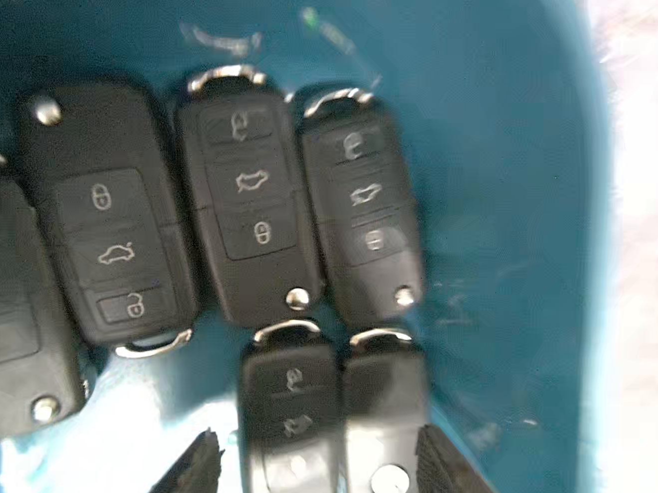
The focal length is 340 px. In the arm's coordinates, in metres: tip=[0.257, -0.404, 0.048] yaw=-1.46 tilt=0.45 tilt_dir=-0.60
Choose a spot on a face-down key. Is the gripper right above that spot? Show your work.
Face-down key: at (384, 426)
Spot straight below the gripper: (312, 437)
Offset right in the picture ≈ 0.023 m
Offset up in the picture ≈ 0.000 m
Picture right, in the arm's axes = (cos(yaw), sin(yaw)) = (cos(-1.46), sin(-1.46)) = (0.111, -0.994)
Picture up, in the arm's axes = (-sin(yaw), cos(yaw)) = (0.994, 0.111)
Move = offset right · picture right + offset up · picture up = 0.023 · (0.111, -0.994) + 0.000 · (0.994, 0.111) = (0.003, -0.023) m
Goal = tip + move = (0.257, -0.404) + (0.003, -0.023) = (0.260, -0.427) m
Distance to move = √(0.003² + (-0.023)²) = 0.023 m
Lined up (within 0.02 m)? 0.023 ≥ 0.02, so no
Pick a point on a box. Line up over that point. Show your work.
Box: at (515, 184)
Spot straight below the gripper: (312, 437)
Offset right in the picture ≈ 0.042 m
Offset up in the picture ≈ 0.069 m
Picture right, in the arm's axes = (cos(yaw), sin(yaw)) = (cos(-1.46), sin(-1.46)) = (0.111, -0.994)
Picture up, in the arm's axes = (-sin(yaw), cos(yaw)) = (0.994, 0.111)
Move = offset right · picture right + offset up · picture up = 0.042 · (0.111, -0.994) + 0.069 · (0.994, 0.111) = (0.073, -0.034) m
Goal = tip + move = (0.257, -0.404) + (0.073, -0.034) = (0.330, -0.438) m
Distance to move = √(0.073² + (-0.034)²) = 0.081 m
Already lined up (within 0.02 m)? 0.081 ≥ 0.02, so no
